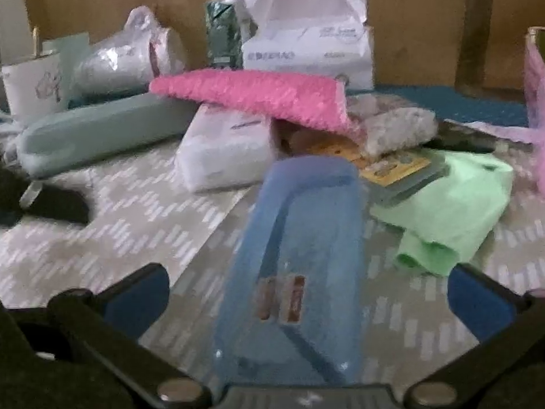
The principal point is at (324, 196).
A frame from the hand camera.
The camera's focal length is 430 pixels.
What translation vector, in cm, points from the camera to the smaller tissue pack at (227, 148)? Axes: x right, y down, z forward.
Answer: -5.0, -1.2, 25.0
